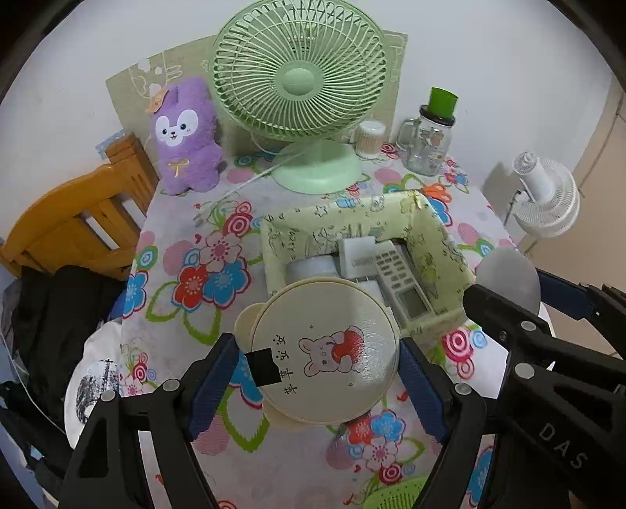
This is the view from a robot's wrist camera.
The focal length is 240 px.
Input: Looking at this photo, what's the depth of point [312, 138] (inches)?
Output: 11.9 in from the camera.
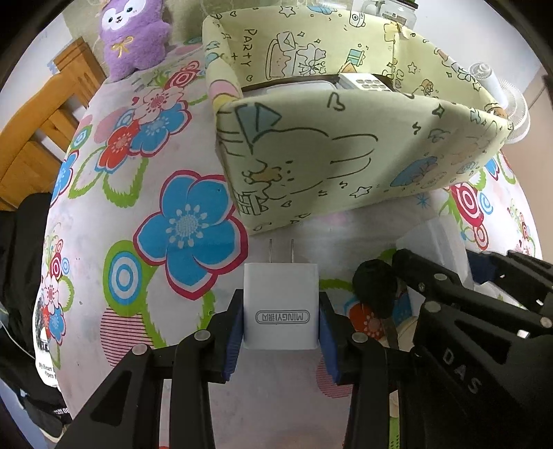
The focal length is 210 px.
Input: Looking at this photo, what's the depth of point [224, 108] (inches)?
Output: 1.7 in from the camera.
